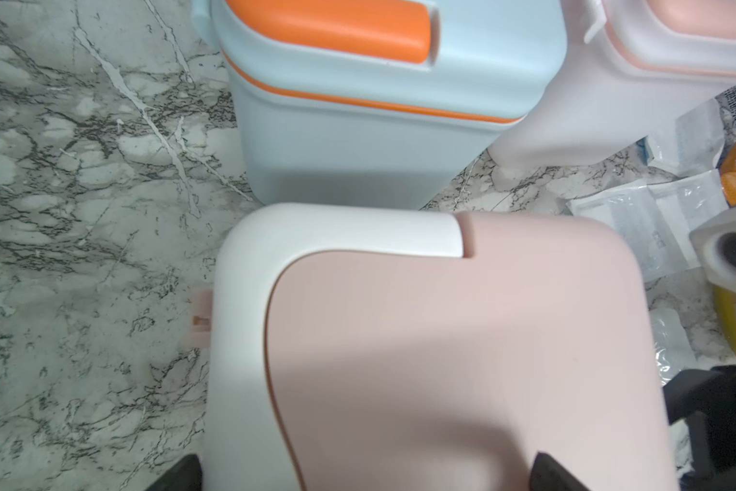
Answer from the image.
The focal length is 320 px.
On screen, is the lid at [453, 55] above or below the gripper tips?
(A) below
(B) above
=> (B)
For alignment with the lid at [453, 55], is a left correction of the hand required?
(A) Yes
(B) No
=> (B)
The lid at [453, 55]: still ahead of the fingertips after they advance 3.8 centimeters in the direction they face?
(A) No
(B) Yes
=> (B)
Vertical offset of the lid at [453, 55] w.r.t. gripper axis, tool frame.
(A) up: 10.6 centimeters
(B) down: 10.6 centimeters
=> (A)
